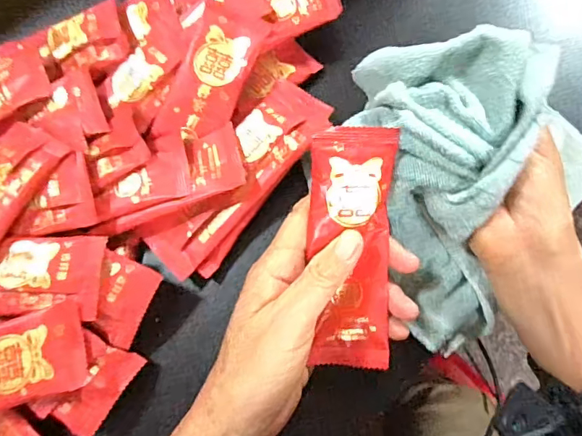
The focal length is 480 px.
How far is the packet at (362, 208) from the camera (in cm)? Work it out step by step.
Edge pixels: (354, 126), (345, 367)
Actual span: about 13.5 cm
Span in the image = sqrt((354 - 345)^2 + (367 - 126)^2) = 241 px
Depth = focal length * actual span / span in the image = 480 * 13.5 / 241 = 26.9 cm
